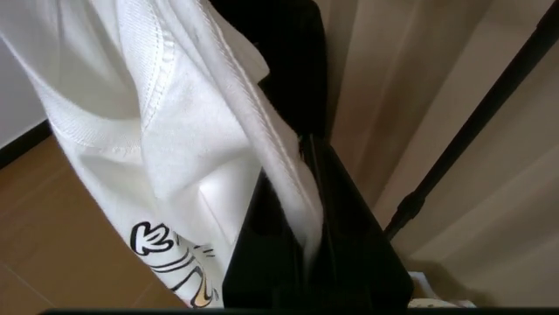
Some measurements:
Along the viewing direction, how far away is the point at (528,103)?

It's about 503 mm away.

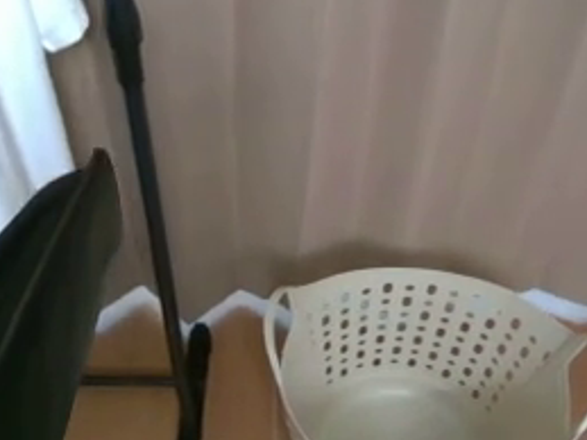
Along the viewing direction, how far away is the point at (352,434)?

It's about 1237 mm away.

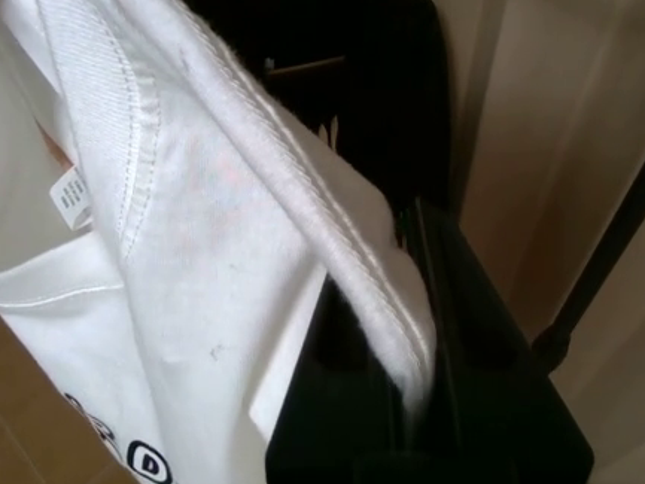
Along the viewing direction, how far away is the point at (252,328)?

It's about 135 mm away.

